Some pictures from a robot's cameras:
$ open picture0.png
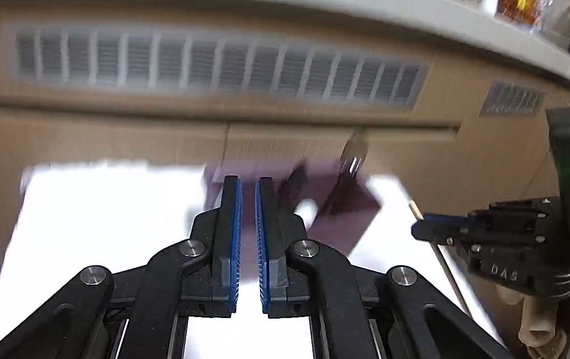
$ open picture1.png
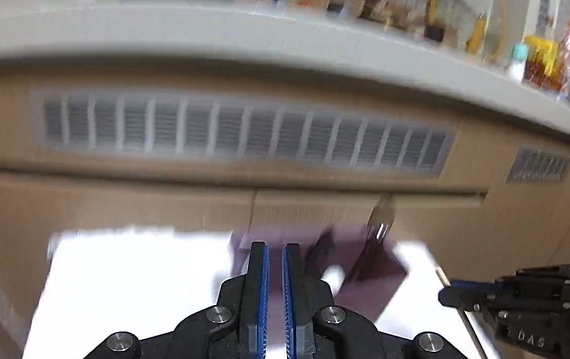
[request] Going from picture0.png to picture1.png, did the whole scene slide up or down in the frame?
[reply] down
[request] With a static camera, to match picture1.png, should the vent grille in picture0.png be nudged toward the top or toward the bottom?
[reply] toward the bottom
